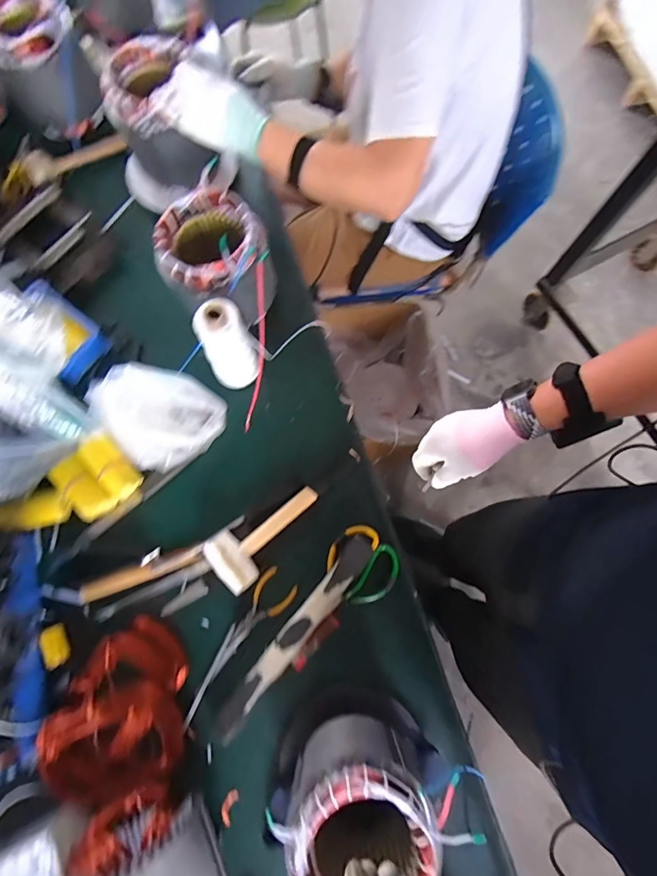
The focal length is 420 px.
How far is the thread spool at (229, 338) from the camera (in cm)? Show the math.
Endpoints: (207, 300), (249, 385)
Real size: about 13.9 cm
Size in pixels = sqrt((249 - 207)^2 + (385 - 300)^2) = 95 px
Distance = focal length * real size / size in pixels = 420 * 13.9 / 95 = 61.5 cm
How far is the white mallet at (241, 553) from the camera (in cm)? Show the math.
Endpoints: (216, 577), (308, 487)
Real size: about 18.8 cm
Size in pixels = sqrt((308 - 216)^2 + (577 - 487)^2) = 129 px
Distance = focal length * real size / size in pixels = 420 * 18.8 / 129 = 61.2 cm
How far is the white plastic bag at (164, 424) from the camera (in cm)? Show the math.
Endpoints: (114, 366), (197, 456)
Real size: about 18.5 cm
Size in pixels = sqrt((197 - 114)^2 + (456 - 366)^2) = 122 px
Distance = focal length * real size / size in pixels = 420 * 18.5 / 122 = 63.7 cm
